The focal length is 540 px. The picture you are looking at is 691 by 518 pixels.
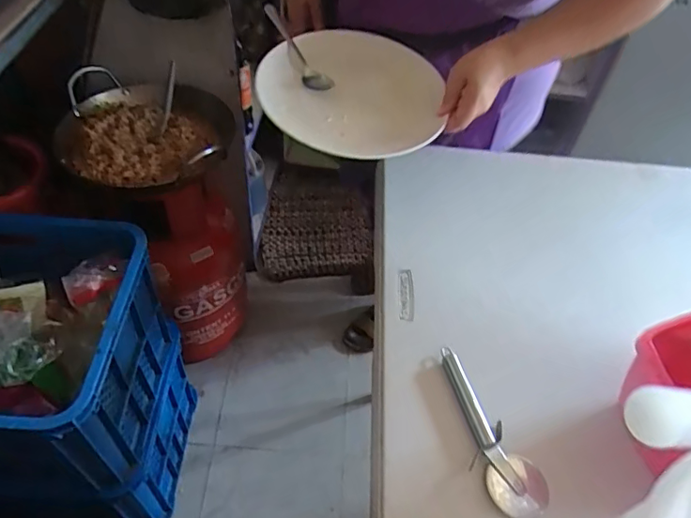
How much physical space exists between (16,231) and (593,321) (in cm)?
95.1

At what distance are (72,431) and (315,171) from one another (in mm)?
1298

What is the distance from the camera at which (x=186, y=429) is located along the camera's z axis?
130.4 centimetres

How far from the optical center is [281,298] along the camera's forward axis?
1596 millimetres

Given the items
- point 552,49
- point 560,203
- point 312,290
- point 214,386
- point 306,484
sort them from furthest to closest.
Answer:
point 312,290 > point 214,386 > point 306,484 > point 560,203 > point 552,49

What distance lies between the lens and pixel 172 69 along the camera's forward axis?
1.121 meters

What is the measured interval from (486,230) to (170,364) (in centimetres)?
72.2

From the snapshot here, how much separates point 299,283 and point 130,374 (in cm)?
80.6

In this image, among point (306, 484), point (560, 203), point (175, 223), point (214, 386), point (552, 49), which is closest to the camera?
point (552, 49)

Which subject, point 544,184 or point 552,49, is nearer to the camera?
point 552,49

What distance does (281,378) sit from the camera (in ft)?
4.656

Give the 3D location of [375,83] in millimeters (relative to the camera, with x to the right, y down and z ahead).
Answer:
(41, -241, 739)

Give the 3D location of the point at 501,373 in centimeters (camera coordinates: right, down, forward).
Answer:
(21.2, 15.6, 72.6)

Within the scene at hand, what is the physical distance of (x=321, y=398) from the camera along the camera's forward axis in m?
1.371

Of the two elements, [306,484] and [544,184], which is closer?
[544,184]

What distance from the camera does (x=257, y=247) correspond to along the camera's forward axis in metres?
1.706

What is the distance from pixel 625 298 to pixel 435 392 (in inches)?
14.18

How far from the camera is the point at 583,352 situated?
73.7 cm

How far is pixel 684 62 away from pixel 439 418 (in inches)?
59.79

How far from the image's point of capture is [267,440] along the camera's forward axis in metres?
1.310

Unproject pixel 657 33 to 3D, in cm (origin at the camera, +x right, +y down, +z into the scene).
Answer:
(87.5, -63.3, 150.2)

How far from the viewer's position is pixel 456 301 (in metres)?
0.741

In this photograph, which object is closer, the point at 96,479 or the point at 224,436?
the point at 96,479
